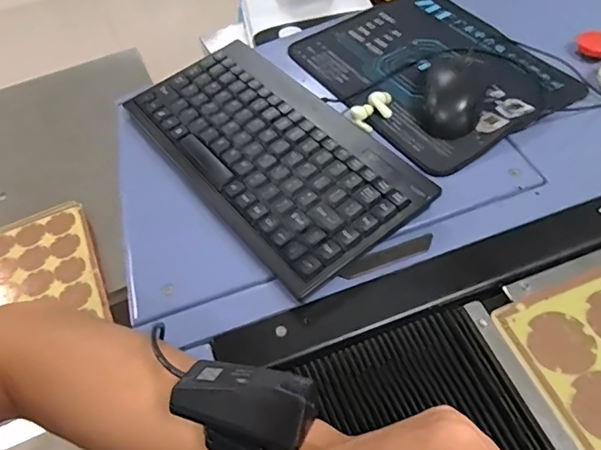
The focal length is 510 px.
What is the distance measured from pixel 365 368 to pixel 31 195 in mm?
736

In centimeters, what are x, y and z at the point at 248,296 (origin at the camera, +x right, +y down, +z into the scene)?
(-4.0, 5.4, 38.8)

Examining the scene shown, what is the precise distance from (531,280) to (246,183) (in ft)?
0.776

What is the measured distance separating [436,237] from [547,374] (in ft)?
0.418

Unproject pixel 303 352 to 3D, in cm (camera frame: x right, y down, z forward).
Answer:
(0.2, 9.1, 36.2)

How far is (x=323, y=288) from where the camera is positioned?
0.385 metres

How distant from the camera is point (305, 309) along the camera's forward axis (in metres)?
0.380

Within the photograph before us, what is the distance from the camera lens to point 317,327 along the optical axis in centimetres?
37.1

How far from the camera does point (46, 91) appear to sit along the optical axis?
3.271 ft

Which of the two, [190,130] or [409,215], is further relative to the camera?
[190,130]

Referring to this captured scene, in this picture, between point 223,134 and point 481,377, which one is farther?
point 223,134

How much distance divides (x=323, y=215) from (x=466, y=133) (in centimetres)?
17.2

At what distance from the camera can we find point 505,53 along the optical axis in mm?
549

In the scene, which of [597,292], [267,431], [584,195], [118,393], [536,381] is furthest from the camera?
[584,195]

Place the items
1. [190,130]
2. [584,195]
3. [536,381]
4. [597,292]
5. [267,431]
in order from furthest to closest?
[190,130] > [584,195] > [597,292] > [536,381] > [267,431]

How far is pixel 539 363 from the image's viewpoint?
1.125 feet

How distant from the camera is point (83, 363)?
308 millimetres

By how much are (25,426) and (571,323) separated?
1.141 m

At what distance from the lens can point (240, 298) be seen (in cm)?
38.9

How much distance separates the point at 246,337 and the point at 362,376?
86 mm

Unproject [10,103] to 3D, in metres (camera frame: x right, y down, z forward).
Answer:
(-0.556, -0.234, 0.982)

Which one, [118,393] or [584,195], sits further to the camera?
[584,195]

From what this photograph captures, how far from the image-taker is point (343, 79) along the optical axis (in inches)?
21.22
